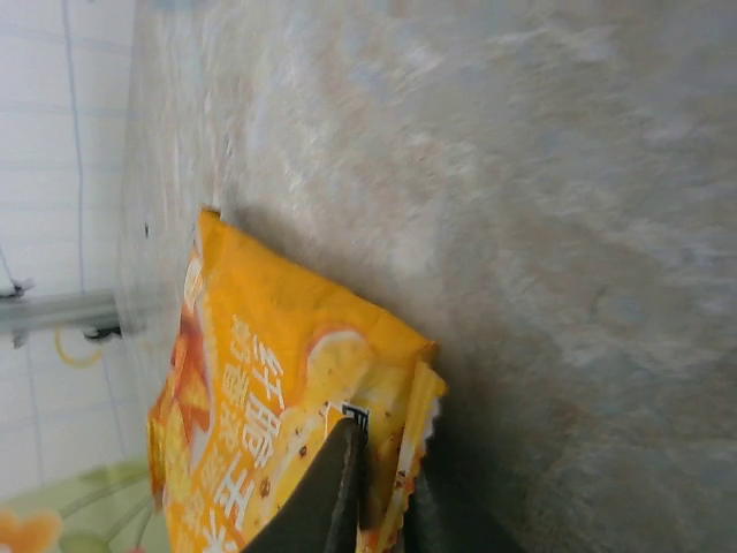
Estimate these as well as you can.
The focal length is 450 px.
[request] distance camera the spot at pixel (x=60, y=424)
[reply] It's 63.0 centimetres away.
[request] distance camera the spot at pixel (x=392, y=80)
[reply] It's 9.1 centimetres away.
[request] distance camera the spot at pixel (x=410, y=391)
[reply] It's 8.3 centimetres away.
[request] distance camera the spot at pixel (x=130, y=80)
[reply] It's 33.0 centimetres away.
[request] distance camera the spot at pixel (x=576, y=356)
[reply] It's 6.6 centimetres away.
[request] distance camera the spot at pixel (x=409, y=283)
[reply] It's 9.5 centimetres away.
